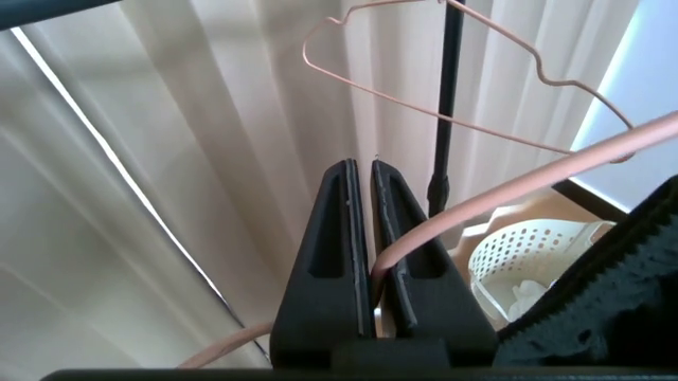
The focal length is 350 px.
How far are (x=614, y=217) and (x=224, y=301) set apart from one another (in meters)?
1.246

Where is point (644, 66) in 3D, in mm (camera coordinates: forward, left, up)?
(876, -791, 320)

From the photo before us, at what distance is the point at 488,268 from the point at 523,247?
132 millimetres

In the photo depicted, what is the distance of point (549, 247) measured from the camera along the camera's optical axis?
108.1cm

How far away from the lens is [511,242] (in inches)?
43.33

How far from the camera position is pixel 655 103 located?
2.940 ft

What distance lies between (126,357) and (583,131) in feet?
4.576

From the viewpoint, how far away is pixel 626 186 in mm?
1061

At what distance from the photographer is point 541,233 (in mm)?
1060

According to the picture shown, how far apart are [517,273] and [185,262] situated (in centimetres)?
106.6

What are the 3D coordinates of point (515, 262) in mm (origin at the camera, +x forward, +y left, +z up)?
(1167, -611, -244)

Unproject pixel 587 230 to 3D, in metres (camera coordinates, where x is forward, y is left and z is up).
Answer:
(0.965, -0.711, -0.110)

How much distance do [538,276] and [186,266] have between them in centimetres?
110.4

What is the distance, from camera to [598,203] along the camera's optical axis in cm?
115.7

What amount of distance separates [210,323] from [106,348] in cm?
21.7

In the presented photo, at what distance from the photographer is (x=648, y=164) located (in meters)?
0.984

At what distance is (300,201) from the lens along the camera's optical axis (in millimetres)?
751

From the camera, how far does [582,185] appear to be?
3.900 feet
